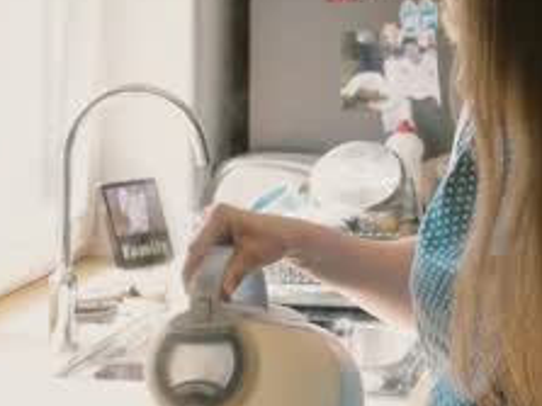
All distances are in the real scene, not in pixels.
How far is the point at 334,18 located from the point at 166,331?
2016 mm

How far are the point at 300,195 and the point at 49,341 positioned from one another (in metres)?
0.77

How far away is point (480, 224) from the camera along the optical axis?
1681 millimetres

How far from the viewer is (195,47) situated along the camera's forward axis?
149 inches

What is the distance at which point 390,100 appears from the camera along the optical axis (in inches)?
151

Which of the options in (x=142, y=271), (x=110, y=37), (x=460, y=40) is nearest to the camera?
(x=460, y=40)

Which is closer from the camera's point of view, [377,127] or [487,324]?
[487,324]

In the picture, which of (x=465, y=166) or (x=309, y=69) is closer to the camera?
(x=465, y=166)

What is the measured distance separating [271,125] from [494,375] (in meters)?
2.21

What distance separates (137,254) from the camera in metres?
3.10

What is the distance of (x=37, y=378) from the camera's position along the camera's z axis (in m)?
2.73

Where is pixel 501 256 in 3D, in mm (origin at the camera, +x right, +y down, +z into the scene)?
(190, 44, 1651)

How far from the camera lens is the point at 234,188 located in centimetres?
375

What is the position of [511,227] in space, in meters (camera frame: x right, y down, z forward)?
(0.20, 0.02, 1.63)

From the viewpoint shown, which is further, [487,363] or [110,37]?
[110,37]

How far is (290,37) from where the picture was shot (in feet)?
12.8

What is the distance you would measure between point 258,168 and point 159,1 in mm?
369

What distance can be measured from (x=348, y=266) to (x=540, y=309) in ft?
1.97

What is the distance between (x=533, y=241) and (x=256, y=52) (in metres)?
2.33

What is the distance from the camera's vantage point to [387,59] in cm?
384

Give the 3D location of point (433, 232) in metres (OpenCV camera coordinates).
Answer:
(0.16, 0.03, 1.95)

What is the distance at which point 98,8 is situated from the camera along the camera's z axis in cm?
374

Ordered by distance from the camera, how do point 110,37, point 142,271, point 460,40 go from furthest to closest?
1. point 110,37
2. point 142,271
3. point 460,40
